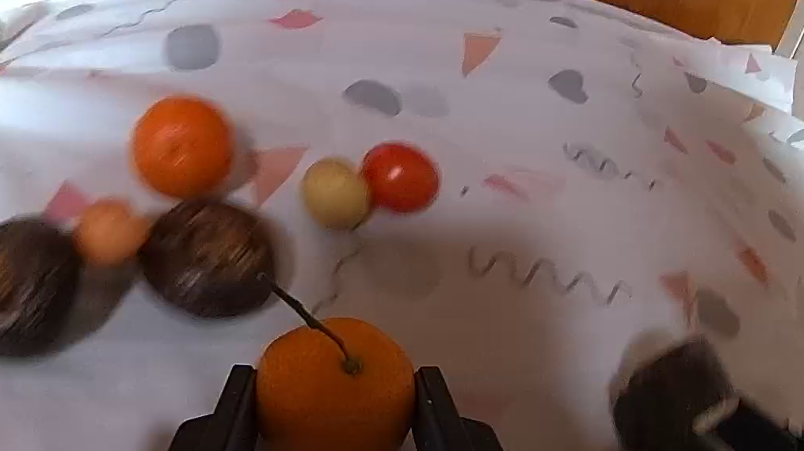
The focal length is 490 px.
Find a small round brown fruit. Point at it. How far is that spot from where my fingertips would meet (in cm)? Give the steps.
Where the fingertips would meet: at (332, 376), depth ≈ 13.1 cm
Small round brown fruit: at (335, 193), depth ≈ 16.7 cm
Forward = object depth - fingertip depth = 16.7 - 13.1 = 3.6 cm
Right of the fingertips ≈ 0.1 cm
Down from the fingertips ≈ -5.4 cm
Total distance = sqrt(forward^2 + right^2 + down^2) = sqrt(3.6^2 + 0.1^2 + (-5.4)^2) = 6.5 cm
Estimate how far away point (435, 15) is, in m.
0.324
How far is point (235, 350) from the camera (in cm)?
13.9
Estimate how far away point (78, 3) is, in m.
0.295
